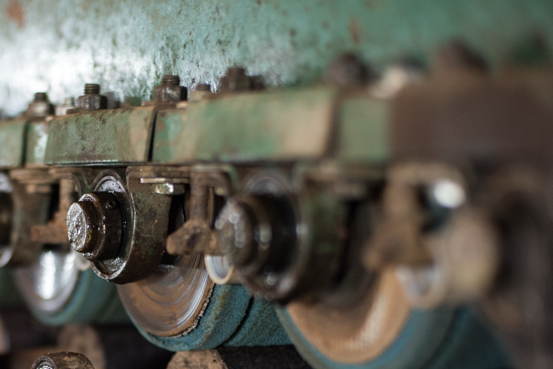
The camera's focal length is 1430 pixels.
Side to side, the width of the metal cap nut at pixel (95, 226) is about 0.06 m.
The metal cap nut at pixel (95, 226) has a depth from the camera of 1.23 m.
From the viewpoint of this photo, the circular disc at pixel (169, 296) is 1.31 m away.
